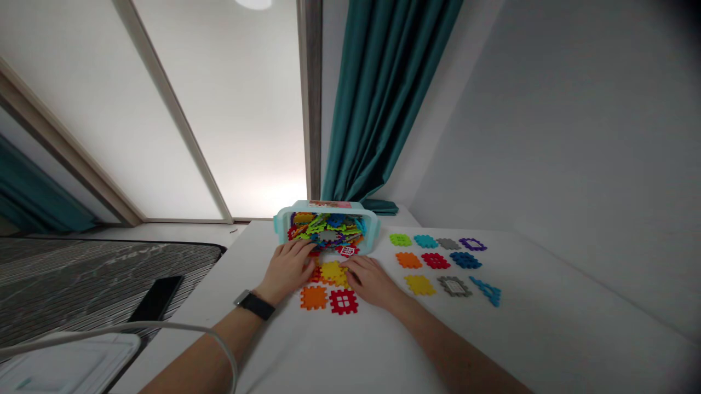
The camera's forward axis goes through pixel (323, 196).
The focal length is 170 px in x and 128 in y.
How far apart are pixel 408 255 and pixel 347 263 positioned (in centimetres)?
19.4

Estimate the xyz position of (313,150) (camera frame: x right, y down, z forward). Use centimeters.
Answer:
(-6.0, -36.5, 101.3)

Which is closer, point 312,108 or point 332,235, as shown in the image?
point 332,235

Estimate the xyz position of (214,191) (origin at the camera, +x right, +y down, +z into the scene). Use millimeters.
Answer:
(-884, -49, 1380)

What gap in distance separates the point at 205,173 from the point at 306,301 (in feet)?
4.418

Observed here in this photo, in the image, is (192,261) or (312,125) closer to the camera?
(192,261)

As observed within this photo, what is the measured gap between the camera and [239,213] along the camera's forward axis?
1619 millimetres

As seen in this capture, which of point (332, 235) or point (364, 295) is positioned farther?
point (332, 235)

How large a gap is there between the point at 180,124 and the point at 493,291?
1587 mm

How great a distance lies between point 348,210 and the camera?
0.421 meters

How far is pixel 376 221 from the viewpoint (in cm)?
40.7

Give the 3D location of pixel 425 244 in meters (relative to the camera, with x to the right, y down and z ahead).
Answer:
(0.296, 0.185, 0.500)

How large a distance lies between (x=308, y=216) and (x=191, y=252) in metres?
0.564

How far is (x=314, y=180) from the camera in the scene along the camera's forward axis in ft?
3.785

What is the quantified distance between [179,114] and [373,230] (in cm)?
129.0

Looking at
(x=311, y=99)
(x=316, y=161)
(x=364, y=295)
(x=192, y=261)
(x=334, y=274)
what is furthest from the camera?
(x=316, y=161)

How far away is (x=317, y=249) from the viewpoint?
0.442 meters

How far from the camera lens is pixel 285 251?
0.378 m

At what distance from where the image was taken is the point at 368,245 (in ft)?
1.449

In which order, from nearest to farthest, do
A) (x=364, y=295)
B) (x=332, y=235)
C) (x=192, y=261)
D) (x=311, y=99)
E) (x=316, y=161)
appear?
(x=364, y=295), (x=332, y=235), (x=192, y=261), (x=311, y=99), (x=316, y=161)

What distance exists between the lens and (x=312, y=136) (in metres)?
0.956

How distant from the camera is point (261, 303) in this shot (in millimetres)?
297

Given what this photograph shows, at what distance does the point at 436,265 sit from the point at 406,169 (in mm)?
843
